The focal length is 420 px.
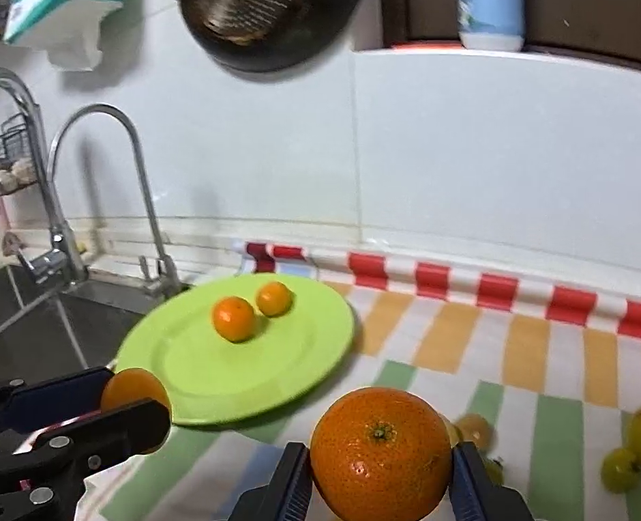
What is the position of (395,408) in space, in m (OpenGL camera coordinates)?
(0.020, -0.039, -0.104)

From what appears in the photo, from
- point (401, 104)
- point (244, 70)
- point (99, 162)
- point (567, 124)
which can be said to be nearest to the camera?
point (567, 124)

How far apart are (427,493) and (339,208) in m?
0.385

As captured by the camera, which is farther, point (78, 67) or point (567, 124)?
point (78, 67)

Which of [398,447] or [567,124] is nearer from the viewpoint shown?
[398,447]

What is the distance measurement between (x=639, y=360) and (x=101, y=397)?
1.320ft

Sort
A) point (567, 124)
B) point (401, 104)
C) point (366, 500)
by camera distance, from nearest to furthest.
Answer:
point (366, 500), point (567, 124), point (401, 104)

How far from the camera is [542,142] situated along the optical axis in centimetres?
32.7

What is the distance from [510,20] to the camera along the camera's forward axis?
307 mm

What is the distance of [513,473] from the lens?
21.5 cm

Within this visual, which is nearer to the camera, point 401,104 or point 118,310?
point 401,104

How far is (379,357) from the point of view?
341mm

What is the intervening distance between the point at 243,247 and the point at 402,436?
43.1 centimetres

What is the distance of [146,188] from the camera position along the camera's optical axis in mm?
451

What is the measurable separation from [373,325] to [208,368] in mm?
155

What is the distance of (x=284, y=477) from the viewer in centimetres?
9.3

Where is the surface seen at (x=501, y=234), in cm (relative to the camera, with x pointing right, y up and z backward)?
(17.3, 3.0, -38.0)

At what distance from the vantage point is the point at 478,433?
22.6 cm

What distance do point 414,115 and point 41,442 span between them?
37.7cm

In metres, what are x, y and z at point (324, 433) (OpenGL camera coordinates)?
(0.001, -0.046, -0.107)

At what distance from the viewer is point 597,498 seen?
0.600ft

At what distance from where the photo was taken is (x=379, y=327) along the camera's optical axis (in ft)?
1.246

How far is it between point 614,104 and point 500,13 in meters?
0.126
